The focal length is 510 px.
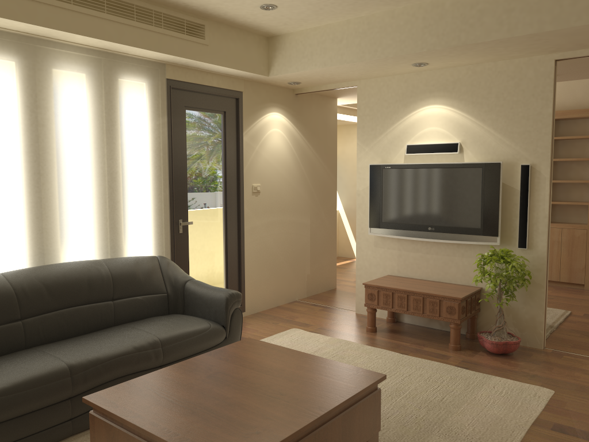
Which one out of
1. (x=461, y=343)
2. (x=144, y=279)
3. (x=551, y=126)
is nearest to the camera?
(x=144, y=279)

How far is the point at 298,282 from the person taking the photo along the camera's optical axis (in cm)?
643

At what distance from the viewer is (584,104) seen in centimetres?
708

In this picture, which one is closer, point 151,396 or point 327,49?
point 151,396

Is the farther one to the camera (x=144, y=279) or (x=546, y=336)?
(x=546, y=336)

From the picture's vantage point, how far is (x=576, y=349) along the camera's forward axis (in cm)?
461

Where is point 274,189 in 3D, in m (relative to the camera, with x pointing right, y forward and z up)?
(-0.24, 5.98, 0.37)

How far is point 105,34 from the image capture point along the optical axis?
3898 millimetres

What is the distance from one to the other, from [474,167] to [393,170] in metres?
0.83

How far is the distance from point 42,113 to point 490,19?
11.4 ft

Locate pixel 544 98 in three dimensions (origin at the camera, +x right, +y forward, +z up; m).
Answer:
(2.18, 4.43, 1.06)

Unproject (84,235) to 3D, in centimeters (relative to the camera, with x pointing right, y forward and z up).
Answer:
(-171, 415, -11)

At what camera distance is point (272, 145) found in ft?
19.4

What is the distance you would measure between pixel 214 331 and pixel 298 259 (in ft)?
8.54

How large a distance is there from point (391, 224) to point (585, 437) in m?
2.70

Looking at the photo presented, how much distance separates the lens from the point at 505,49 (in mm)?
4224

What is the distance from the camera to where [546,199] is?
14.7 feet

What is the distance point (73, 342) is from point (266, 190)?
297cm

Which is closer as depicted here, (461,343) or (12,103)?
(12,103)

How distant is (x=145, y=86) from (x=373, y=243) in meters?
2.84

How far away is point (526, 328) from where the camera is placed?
4668 mm

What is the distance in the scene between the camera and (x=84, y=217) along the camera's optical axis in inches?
163

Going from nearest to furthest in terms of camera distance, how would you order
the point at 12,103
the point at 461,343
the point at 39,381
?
the point at 39,381, the point at 12,103, the point at 461,343
